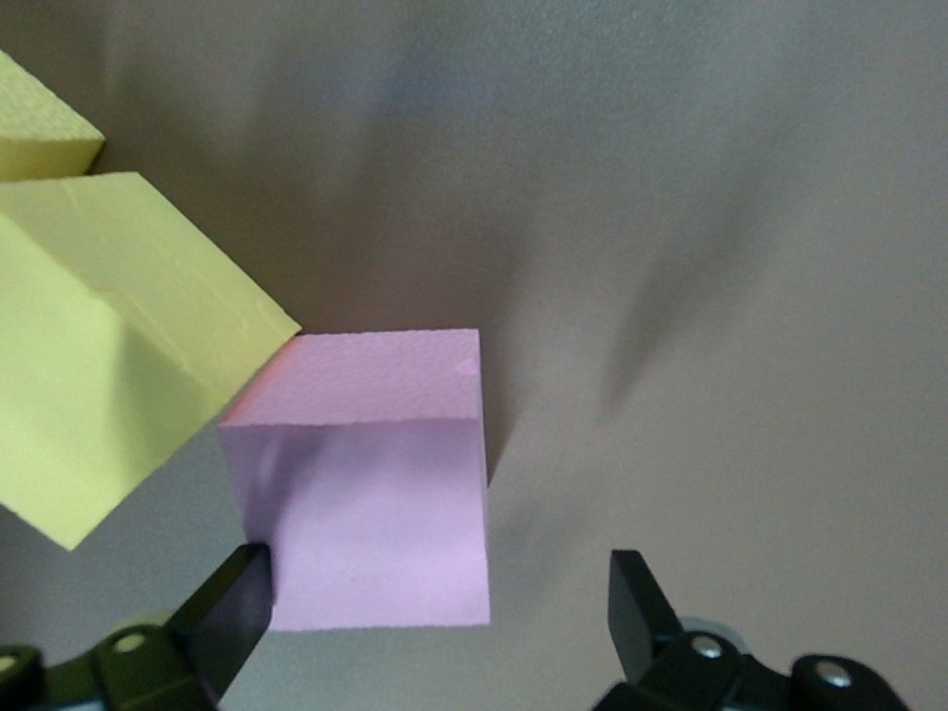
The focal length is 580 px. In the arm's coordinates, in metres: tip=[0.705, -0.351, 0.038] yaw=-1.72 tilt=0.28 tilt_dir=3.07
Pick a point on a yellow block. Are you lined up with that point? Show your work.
Yellow block: pixel (48, 141)
Spot straight below the gripper: (442, 578)
Error right in the picture ≈ -0.092 m
Error up in the picture ≈ 0.120 m
Picture right, in the arm's axes = (cos(yaw), sin(yaw)) = (cos(-1.72), sin(-1.72)) = (-0.149, -0.989)
Picture up, in the arm's axes = (-sin(yaw), cos(yaw)) = (0.989, -0.149)
Move = error right × picture right + error up × picture up = -0.092 × (-0.149, -0.989) + 0.120 × (0.989, -0.149) = (0.132, 0.073) m
New position = tip + move = (0.705, -0.351) + (0.132, 0.073) = (0.837, -0.278) m
Distance to move = √(0.132² + 0.073²) = 0.151 m
Lined up (within 0.02 m)? 0.151 ≥ 0.02, so no
